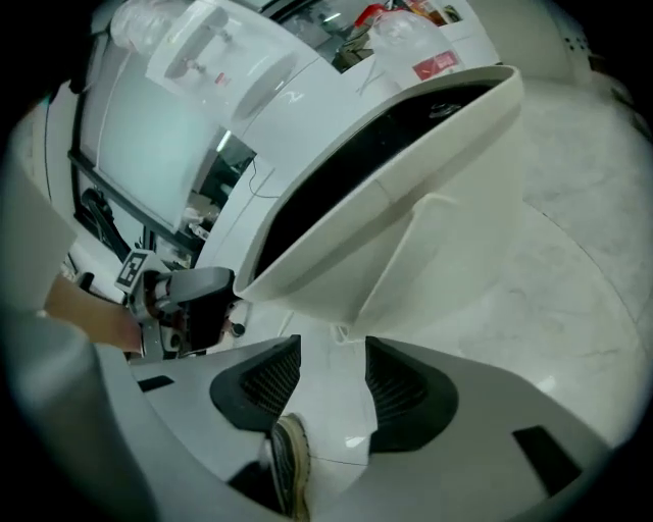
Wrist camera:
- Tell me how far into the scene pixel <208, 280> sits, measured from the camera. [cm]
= 14.5
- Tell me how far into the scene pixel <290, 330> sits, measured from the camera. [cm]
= 40.6
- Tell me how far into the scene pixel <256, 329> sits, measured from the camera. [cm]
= 56.0
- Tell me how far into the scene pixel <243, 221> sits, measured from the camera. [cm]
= 76.6
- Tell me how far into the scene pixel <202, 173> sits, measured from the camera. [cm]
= 105.8
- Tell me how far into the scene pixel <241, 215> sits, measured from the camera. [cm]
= 74.3
